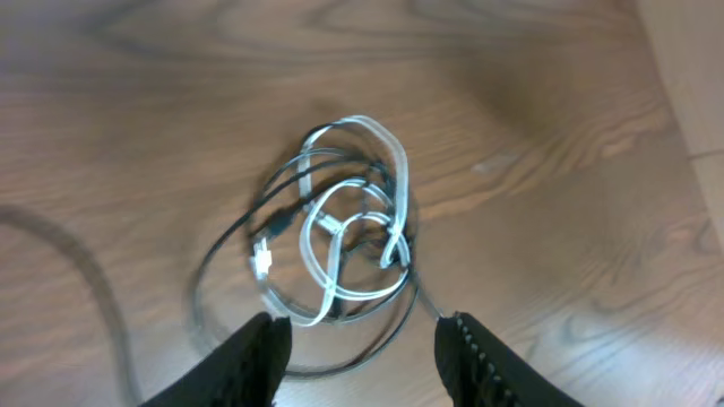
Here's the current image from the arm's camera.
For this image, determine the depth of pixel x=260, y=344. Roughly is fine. 8 centimeters.
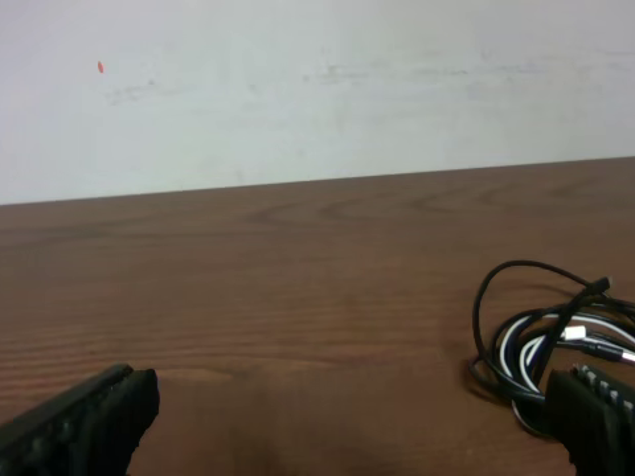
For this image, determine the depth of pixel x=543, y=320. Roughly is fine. 34 centimeters.
